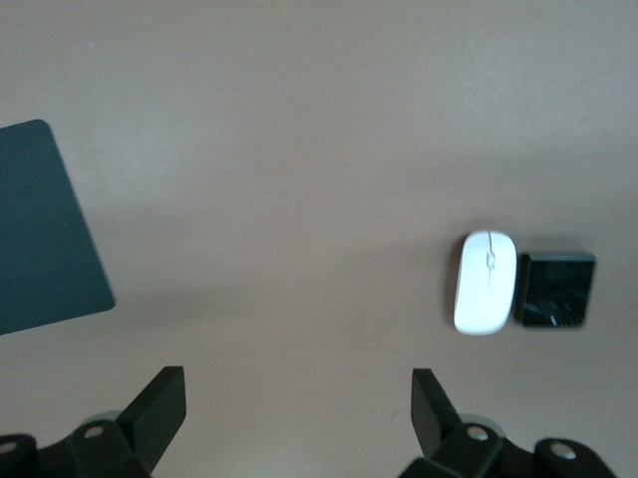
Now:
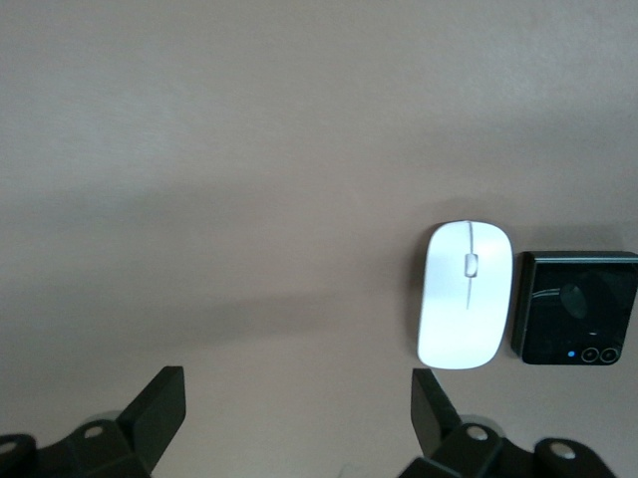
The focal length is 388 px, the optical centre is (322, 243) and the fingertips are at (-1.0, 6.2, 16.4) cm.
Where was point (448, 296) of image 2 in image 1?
[475, 282]
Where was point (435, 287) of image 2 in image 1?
[466, 276]
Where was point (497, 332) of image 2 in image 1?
[506, 307]
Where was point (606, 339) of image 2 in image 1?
[576, 312]
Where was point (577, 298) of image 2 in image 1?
[557, 284]
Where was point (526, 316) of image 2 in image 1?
[525, 296]
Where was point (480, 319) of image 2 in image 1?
[496, 297]
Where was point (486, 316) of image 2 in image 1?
[500, 295]
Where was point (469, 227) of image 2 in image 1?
[488, 235]
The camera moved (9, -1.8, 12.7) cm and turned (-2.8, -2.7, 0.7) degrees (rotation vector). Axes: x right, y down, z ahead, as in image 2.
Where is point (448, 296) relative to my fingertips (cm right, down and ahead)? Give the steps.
In image 1: (475, 282)
Lens distortion: small
Without the rotation = (475, 282) rotated by (2.8, 2.7, -0.7) degrees = (496, 261)
Shift in x = 496 − 448 = 48 px
Pixels from centre = 496 − 322 = 174 px
Depth = (focal length × move right − pixels from centre × move ahead) ÷ shift = (388 × 9 − 174 × 12.7) ÷ 48 = (3492 − 2209.8) ÷ 48 = 1282.2 ÷ 48 = 26.7 cm
Right of the camera = (x − centre x) × depth ÷ focal length = (448 − 322) × 26.7 ÷ 388 = 8.7 cm
Down from the camera = (y − centre y) × depth ÷ focal length = (296 − 243) × 26.7 ÷ 388 = 3.6 cm
From the fingertips = (right, down, depth) − fingertips = (8.7, 3.6, 26.7) − (-1.0, 6.2, 16.4) = (9.7, -2.6, 10.3) cm
If I closed now, would that point be between the fingertips? no
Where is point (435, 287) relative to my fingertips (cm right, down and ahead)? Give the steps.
In image 1: (466, 276)
Lens distortion: small
Without the rotation = (466, 276) rotated by (2.8, 2.7, -0.7) degrees = (487, 256)
Shift in x = 487 − 435 = 52 px
Pixels from centre = 487 − 322 = 165 px
Depth = (focal length × move right − pixels from centre × move ahead) ÷ shift = (388 × 9 − 165 × 12.7) ÷ 52 = (3492 − 2095.5) ÷ 52 = 1396.5 ÷ 52 = 26.9 cm
Right of the camera = (x − centre x) × depth ÷ focal length = (435 − 322) × 26.9 ÷ 388 = 7.8 cm
Down from the camera = (y − centre y) × depth ÷ focal length = (287 − 243) × 26.9 ÷ 388 = 3.1 cm
From the fingertips = (right, down, depth) − fingertips = (7.8, 3.1, 26.9) − (-1.0, 6.2, 16.4) = (8.8, -3.1, 10.5) cm
If I closed now, would that point be between the fingertips? no
